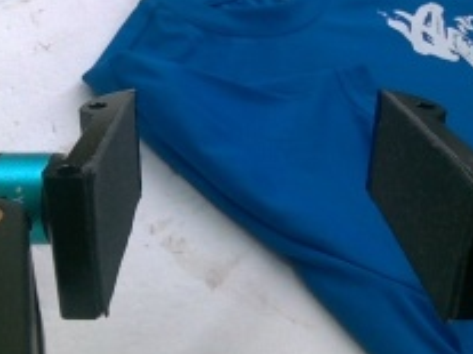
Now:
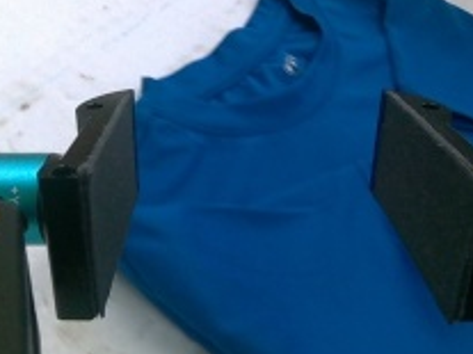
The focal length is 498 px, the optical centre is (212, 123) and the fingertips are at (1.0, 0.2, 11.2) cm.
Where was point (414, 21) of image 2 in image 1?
out of view
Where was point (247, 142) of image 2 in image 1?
[241, 41]
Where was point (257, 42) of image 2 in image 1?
out of view
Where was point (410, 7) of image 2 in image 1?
out of view
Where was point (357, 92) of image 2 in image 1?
[342, 20]
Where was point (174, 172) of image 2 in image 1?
[175, 53]
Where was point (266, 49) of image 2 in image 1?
out of view
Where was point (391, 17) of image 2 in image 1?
out of view
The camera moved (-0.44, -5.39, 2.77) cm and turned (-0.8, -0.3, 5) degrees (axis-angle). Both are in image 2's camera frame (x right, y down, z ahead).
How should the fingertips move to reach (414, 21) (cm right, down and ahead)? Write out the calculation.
Match in image 1: out of view, so can't triangulate
Depth ≈ 30.7 cm
Right of the camera = (x − centre x) × depth / focal length = (414 − 212) × 30.7 / 498 = 12.5 cm
Down from the camera = (y − centre y) × depth / focal length = (21 − 123) × 30.7 / 498 = -6.3 cm
From the fingertips = (right, down, depth) − fingertips = (12.5, -6.3, 30.7) − (1.0, 0.2, 11.2) = (11.5, -6.5, 19.5) cm
Between the fingers? no
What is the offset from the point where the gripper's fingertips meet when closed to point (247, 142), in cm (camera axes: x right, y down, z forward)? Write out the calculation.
Match in image 1: (241, 41)
Lens distortion: small
With the camera's turn undone = (241, 41) rotated by (0.8, 0.3, -5) degrees = (236, 31)
Disparity in y = 31 − 142 = -111 px
Pixels from centre = 31 − 123 = -92 px
Depth = (focal length × move down − pixels from centre × move ahead) / disparity = (498 × (-5.39) − (-92) × 2.77) / (-111) = (-2684.22 − (-254.84)) / (-111) = -2429.38 / (-111) = 21.9 cm
Right of the camera = (x − centre x) × depth / focal length = (247 − 212) × 21.9 / 498 = 1.5 cm
Down from the camera = (y − centre y) × depth / focal length = (142 − 123) × 21.9 / 498 = 0.8 cm
From the fingertips = (right, down, depth) − fingertips = (1.5, 0.8, 21.9) − (1.0, 0.2, 11.2) = (0.5, 0.6, 10.7) cm
Between the fingers? no
